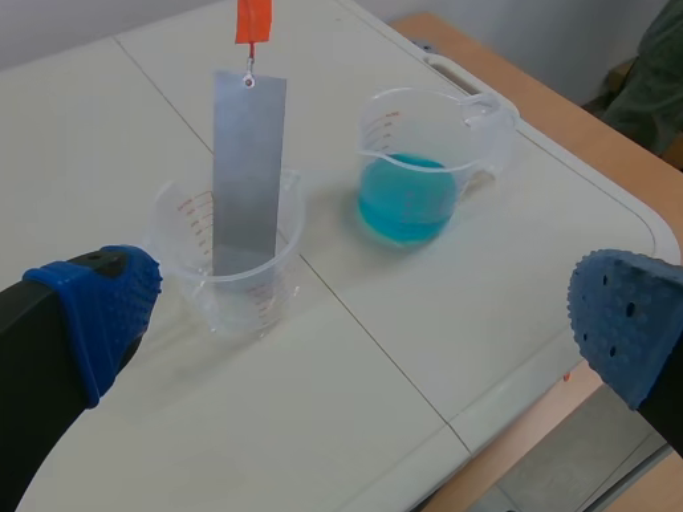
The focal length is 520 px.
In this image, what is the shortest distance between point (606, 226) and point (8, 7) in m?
0.700

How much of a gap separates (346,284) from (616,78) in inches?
69.35

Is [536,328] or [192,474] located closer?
[192,474]

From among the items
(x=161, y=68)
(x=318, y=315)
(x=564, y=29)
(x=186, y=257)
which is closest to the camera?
(x=186, y=257)

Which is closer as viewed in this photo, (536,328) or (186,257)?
(186,257)

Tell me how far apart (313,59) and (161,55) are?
16.5 centimetres

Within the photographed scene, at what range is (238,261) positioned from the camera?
29.4 cm

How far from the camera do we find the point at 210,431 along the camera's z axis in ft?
1.026

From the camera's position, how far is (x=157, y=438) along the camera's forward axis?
0.308 meters

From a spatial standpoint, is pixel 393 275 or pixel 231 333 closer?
pixel 231 333

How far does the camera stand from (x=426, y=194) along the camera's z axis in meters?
0.366

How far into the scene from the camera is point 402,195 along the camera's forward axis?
0.366m

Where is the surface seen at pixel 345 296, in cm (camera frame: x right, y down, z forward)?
(0.2, 2.9, 37.9)

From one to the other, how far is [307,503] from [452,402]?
4.34 inches

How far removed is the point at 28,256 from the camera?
1.254 feet

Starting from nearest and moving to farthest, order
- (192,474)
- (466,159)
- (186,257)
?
(192,474), (186,257), (466,159)

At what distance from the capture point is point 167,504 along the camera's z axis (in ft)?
0.936

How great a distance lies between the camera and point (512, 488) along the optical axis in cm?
116.1

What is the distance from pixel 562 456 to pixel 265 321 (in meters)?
1.095

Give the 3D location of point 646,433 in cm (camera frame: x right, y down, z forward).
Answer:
(71.0, 41.3, 124.0)

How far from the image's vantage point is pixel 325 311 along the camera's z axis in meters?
0.371

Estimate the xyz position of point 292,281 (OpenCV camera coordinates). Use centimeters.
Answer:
(-3.7, 1.9, 38.5)

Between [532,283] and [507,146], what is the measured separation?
13.1 cm
